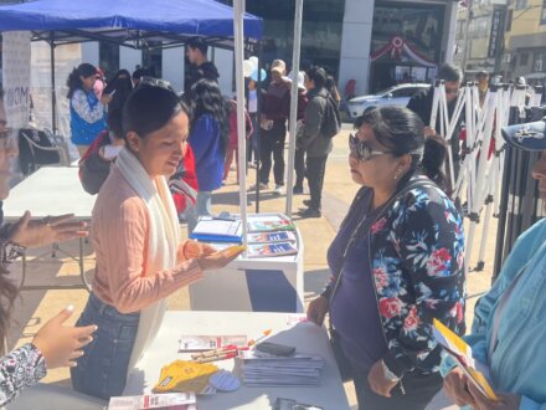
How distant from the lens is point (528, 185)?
10.6 feet

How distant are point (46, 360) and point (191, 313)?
103cm

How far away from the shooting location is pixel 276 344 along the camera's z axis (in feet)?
6.78

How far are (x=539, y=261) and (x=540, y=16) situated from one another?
39.8 meters

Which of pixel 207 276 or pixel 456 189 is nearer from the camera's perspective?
pixel 207 276

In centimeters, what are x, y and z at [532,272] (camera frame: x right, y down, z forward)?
(72, 19, 153)

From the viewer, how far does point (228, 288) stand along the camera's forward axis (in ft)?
9.67

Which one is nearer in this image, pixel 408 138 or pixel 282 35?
pixel 408 138

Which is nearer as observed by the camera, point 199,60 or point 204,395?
point 204,395

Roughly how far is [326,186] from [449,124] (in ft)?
11.3

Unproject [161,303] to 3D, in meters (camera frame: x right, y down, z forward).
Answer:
(-0.41, 0.36, 2.02)

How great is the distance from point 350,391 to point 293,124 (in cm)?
204

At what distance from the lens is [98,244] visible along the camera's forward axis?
1871 millimetres

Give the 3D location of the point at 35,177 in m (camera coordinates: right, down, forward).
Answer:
(-2.27, -0.27, 5.21)

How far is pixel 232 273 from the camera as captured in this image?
9.47 feet

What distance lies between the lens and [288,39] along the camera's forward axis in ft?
77.6

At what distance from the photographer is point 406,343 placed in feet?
6.06

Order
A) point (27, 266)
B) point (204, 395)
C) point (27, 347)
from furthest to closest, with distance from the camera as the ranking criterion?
point (27, 266)
point (204, 395)
point (27, 347)

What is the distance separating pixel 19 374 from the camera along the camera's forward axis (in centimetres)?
125

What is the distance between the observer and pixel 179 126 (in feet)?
6.58

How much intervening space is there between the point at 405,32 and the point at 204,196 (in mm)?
22593

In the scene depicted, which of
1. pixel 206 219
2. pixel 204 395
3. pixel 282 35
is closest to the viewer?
pixel 204 395

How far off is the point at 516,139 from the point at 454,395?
744mm
